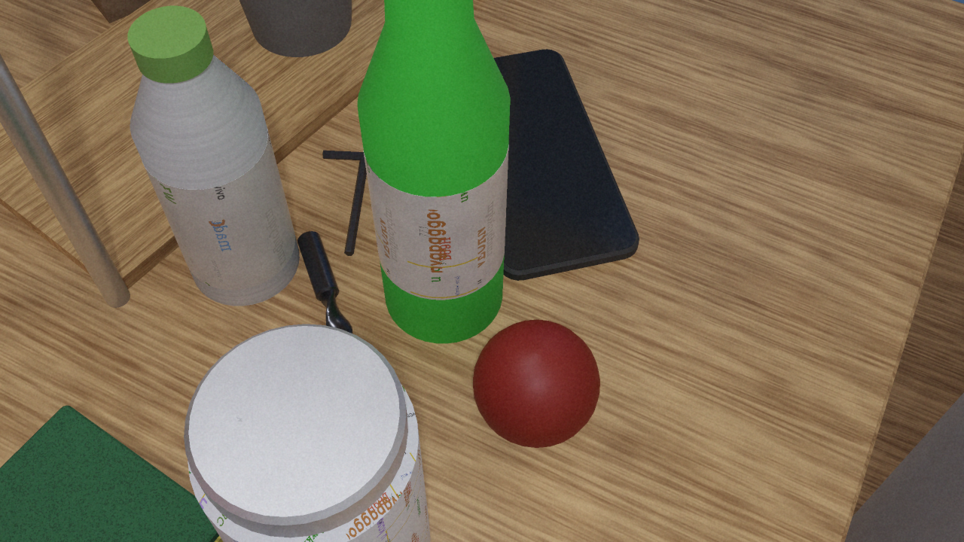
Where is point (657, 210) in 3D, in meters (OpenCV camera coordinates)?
(0.095, -0.033, 0.525)

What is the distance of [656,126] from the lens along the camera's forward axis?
0.56 meters

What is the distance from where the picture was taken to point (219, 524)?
0.31 m

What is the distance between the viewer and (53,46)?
1.952 ft

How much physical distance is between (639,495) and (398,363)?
0.13m

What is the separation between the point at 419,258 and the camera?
1.373 ft

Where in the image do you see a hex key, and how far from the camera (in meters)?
[357, 193], 0.525 meters

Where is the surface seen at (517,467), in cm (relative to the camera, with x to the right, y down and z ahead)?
(1.6, 8.9, 44.1)

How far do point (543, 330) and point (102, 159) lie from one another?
0.27m

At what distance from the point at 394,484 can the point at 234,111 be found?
175 mm

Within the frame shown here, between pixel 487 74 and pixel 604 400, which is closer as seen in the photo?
pixel 487 74

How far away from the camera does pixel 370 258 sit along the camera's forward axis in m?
0.51

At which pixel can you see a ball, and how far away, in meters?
[536, 383], 0.405 meters

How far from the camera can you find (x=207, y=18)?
1.953 feet

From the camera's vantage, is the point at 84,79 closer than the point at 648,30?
Yes

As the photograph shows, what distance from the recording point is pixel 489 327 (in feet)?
1.58

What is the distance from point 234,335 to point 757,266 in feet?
0.88

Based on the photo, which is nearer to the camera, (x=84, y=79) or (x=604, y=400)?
(x=604, y=400)

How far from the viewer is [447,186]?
37.7 cm
